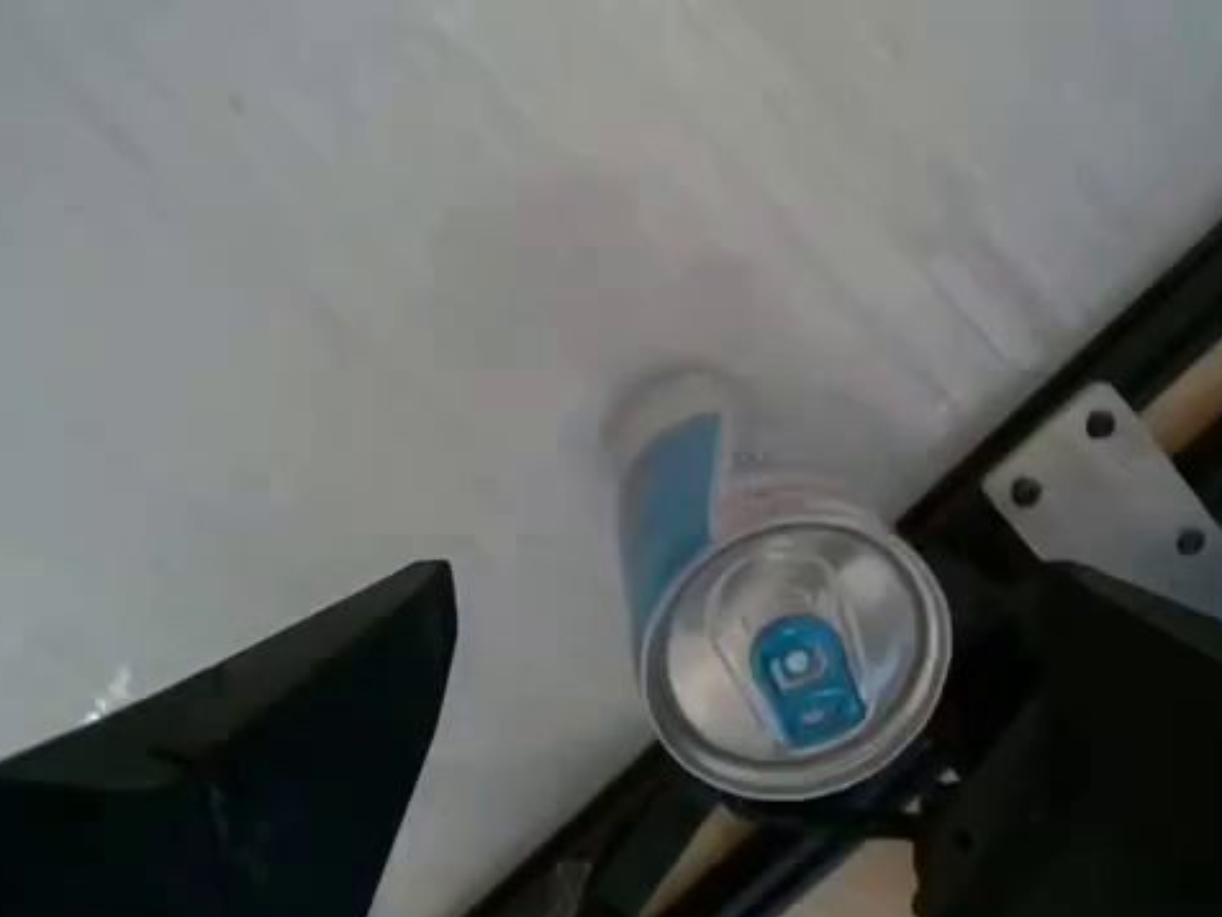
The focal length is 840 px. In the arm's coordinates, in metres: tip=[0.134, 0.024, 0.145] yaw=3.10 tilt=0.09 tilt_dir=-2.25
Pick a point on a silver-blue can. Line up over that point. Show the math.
Silver-blue can: pixel (789, 653)
Spot straight below the gripper: (683, 376)
Offset right in the image ~ 0.016 m
Offset up in the image ~ -0.039 m
Image right, in the arm's axes = (cos(yaw), sin(yaw)) = (cos(3.10), sin(3.10)) = (-0.999, 0.042)
Image up, in the arm's axes = (-sin(yaw), cos(yaw)) = (-0.042, -0.999)
Move = offset right * image right + offset up * image up = 0.016 * (-0.999, 0.042) + (-0.039) * (-0.042, -0.999) = (-0.014, 0.040) m
New position = tip + move = (0.134, 0.024) + (-0.014, 0.040) = (0.120, 0.064) m
Distance to move = sqrt((-0.014)**2 + 0.040**2) = 0.042 m
Lined up before the move (within 0.02 m)? 0.042 >= 0.02, so no
